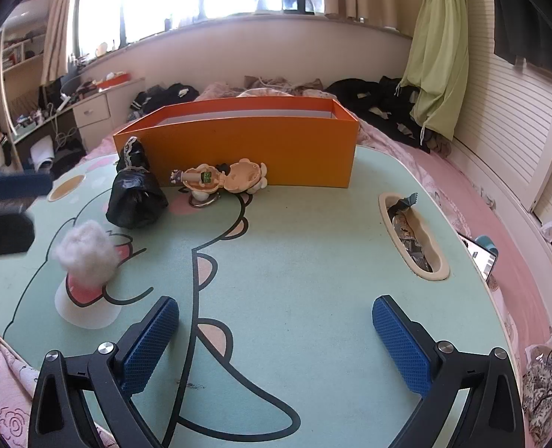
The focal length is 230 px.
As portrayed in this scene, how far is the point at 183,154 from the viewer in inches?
7.73

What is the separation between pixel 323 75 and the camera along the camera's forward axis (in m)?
1.09

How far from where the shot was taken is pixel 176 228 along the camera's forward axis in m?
0.17

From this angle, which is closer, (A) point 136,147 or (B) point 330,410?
(B) point 330,410

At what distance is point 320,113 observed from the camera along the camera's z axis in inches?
11.02

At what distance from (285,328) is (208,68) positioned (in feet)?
4.75

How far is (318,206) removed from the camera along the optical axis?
0.20 metres

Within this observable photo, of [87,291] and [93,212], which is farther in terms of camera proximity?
[93,212]

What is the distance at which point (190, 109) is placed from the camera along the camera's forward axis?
28.9cm

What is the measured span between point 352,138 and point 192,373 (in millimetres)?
207

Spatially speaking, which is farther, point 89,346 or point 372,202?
point 372,202

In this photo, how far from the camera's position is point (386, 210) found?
19.4cm

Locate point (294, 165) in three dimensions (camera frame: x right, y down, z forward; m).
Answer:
(0.017, -0.054, 0.206)

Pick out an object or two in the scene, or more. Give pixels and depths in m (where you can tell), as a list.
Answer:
- black bag (136, 197): 0.153 m
- mint-green cartoon table (313, 262): 0.149 m
- orange box (253, 147): 0.193 m
- phone (480, 257)
- white fluffy ball (86, 253)

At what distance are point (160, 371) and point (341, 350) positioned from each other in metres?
0.10

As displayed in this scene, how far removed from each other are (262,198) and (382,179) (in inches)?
5.82

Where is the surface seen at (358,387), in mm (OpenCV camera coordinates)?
(41, 80, 86)

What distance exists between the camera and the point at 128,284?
0.410 ft
